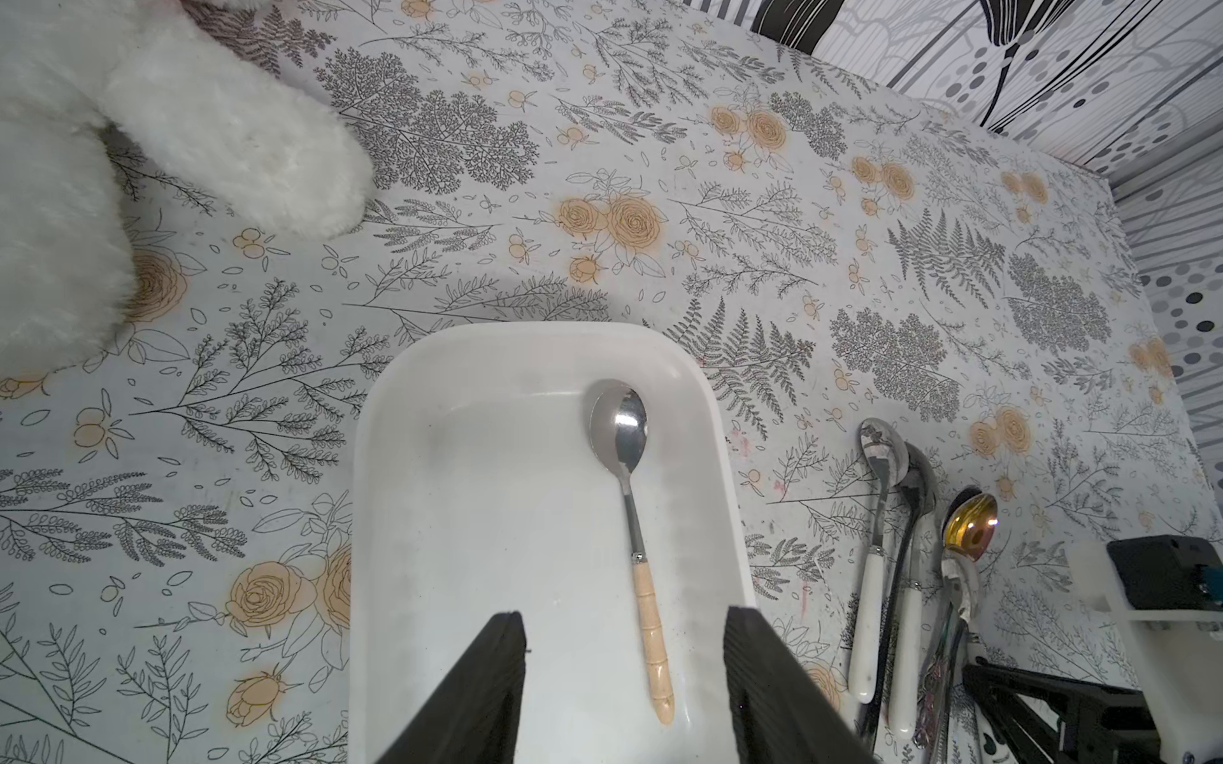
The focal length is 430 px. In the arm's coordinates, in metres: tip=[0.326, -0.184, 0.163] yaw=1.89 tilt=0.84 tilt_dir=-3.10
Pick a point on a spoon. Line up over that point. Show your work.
Spoon: at (885, 452)
Spot straight below the gripper: (537, 577)
Offset right in the image ≈ 0.256 m
Offset up in the image ≈ 0.076 m
Image right, in the arm's axes = (cos(yaw), sin(yaw)) = (cos(1.89), sin(1.89)) = (-0.314, 0.949)
Image up, in the arm's axes = (-sin(yaw), cos(yaw)) = (-0.949, -0.314)
Move = offset right × image right + offset up × image up = 0.256 × (-0.314, 0.949) + 0.076 × (-0.949, -0.314) = (-0.153, 0.219) m
Target = tip + move = (0.326, -0.184) + (-0.153, 0.219) = (0.173, 0.035) m
Length of the move = √((-0.153)² + 0.219²) = 0.267 m
Already lined up (within 0.02 m)? 0.267 ≥ 0.02, so no
